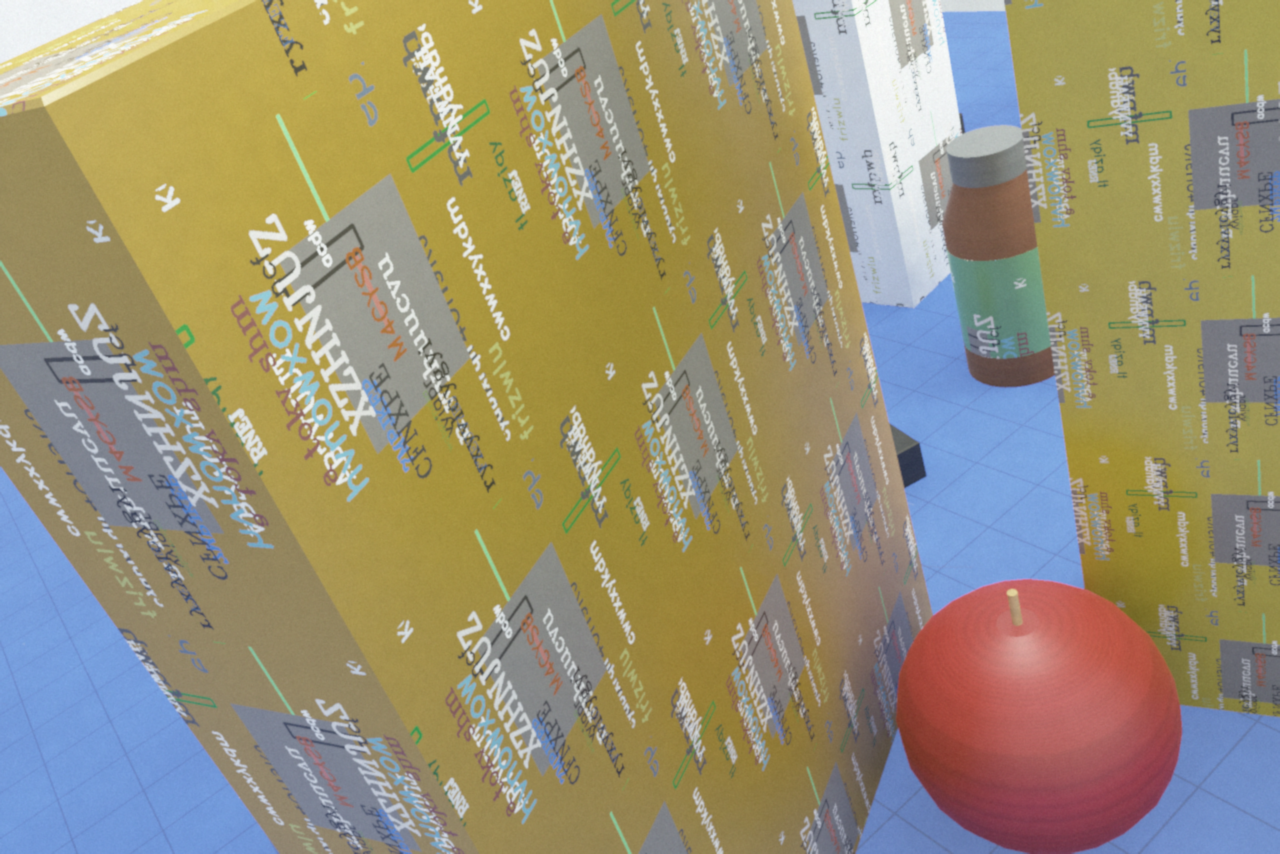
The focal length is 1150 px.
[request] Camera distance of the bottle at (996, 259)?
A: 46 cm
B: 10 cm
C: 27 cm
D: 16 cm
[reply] A
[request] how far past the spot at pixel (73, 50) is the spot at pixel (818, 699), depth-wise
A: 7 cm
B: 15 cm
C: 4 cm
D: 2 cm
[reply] B
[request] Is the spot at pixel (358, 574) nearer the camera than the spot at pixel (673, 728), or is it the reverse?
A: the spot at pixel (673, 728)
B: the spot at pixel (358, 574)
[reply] B
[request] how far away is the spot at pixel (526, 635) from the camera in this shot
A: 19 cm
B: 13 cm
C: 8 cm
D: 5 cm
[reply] A
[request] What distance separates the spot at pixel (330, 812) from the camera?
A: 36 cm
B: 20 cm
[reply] B
